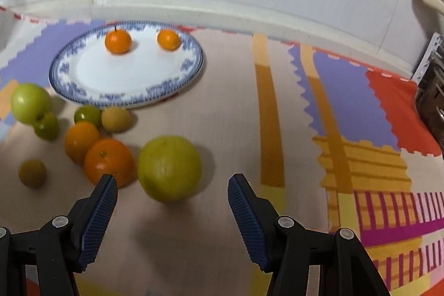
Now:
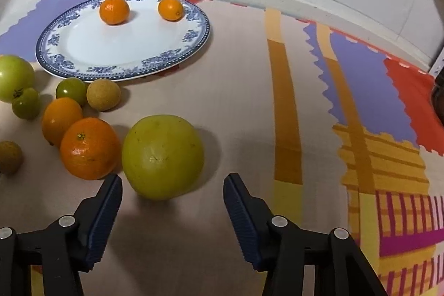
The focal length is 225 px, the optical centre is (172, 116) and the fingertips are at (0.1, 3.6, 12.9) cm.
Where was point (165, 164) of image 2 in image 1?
[173, 174]
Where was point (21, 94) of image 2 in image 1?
[42, 119]
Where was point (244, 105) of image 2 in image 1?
[234, 125]
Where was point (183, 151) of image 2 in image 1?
[186, 163]
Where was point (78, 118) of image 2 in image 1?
[96, 139]
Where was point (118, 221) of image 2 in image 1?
[134, 222]
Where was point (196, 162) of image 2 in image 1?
[196, 173]
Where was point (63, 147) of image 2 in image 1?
[88, 163]
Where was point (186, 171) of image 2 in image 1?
[188, 180]
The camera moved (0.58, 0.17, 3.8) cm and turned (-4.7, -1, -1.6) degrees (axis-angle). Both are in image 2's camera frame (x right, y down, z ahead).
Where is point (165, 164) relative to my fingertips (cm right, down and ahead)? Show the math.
In image 1: (173, 174)
Lens distortion: too large to triangulate
Depth by eye: about 11.5 cm
Right of the camera = (x - centre x) * depth / focal length = (165 - 172) * 11.5 / 225 = -0.4 cm
Down from the camera = (y - centre y) * depth / focal length = (164 - 116) * 11.5 / 225 = 2.5 cm
Offset = (right, down, depth) - fingertips = (-0.4, 2.5, 11.5) - (0.1, 3.6, 12.9) = (-0.5, -1.1, -1.4) cm
Is that point where the fingertips would close? maybe
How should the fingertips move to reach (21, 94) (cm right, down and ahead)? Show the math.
In image 1: (42, 119)
Lens distortion: too large to triangulate
Depth by eye: about 16.8 cm
Right of the camera: about -13.6 cm
Down from the camera: about -2.0 cm
Offset = (right, down, depth) - fingertips = (-13.6, -2.0, 16.8) - (0.1, 3.6, 12.9) = (-13.7, -5.6, 3.9) cm
Is that point where the fingertips would close? no
